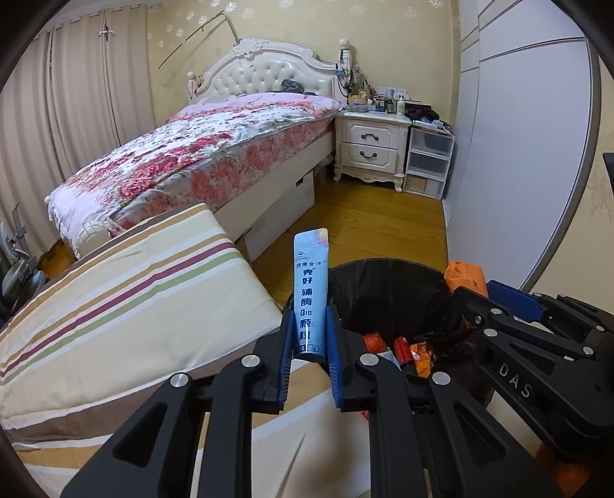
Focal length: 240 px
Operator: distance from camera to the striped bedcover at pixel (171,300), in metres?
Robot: 0.197
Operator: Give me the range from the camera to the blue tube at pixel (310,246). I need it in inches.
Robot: 5.9
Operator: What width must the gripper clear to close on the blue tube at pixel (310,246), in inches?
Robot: 0.7
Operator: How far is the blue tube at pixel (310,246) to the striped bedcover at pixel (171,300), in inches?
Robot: 5.9
